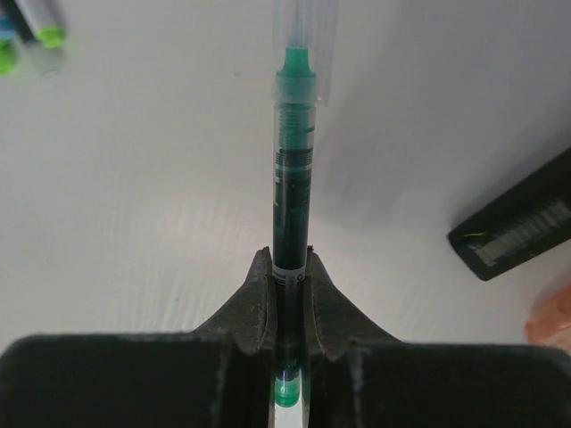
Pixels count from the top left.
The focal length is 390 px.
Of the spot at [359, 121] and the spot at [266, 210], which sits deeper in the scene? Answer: The spot at [266, 210]
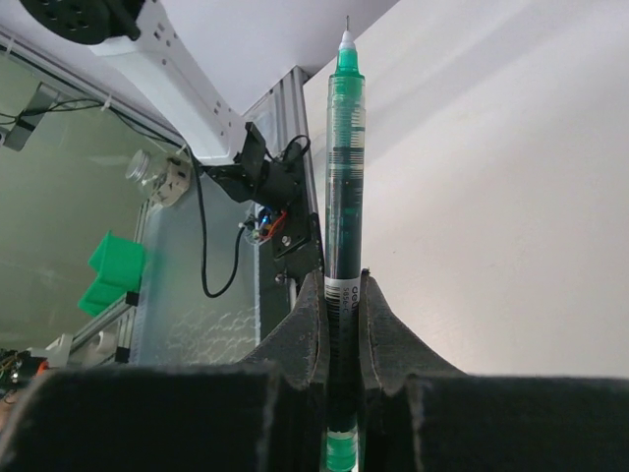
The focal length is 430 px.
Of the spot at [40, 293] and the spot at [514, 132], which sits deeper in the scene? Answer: The spot at [40, 293]
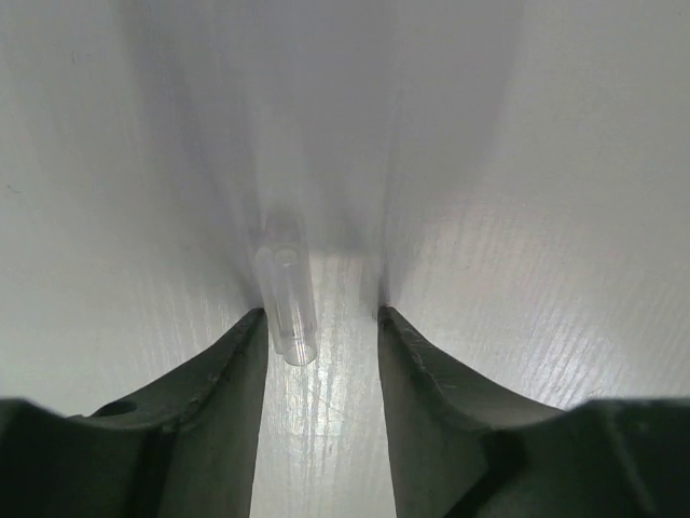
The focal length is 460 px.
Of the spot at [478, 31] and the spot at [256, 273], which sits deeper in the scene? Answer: The spot at [256, 273]
